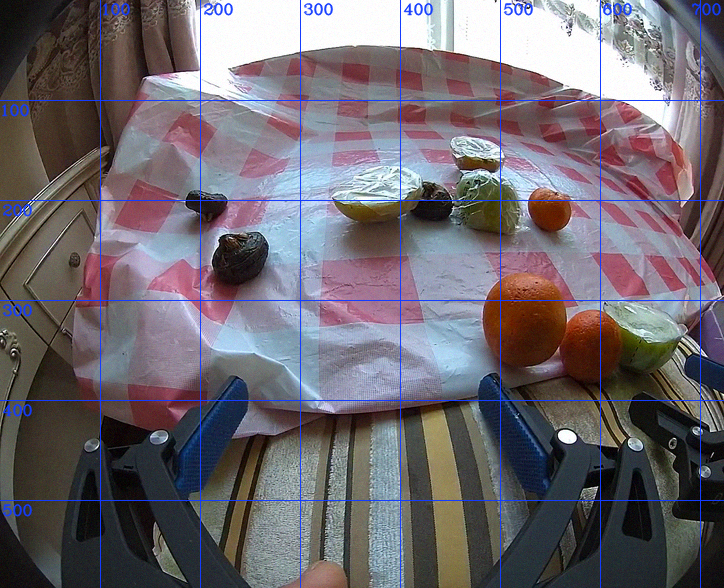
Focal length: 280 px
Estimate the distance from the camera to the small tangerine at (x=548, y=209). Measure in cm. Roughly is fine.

19

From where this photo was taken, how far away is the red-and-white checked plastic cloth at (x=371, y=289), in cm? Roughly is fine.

16

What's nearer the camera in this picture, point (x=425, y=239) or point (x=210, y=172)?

point (x=425, y=239)

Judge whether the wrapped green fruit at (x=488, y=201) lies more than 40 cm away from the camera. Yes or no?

No

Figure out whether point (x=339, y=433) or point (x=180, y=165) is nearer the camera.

point (x=339, y=433)

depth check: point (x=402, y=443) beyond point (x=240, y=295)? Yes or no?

No

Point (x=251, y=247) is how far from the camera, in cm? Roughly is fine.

17

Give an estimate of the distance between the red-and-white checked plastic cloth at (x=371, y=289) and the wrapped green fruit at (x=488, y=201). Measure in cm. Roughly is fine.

11

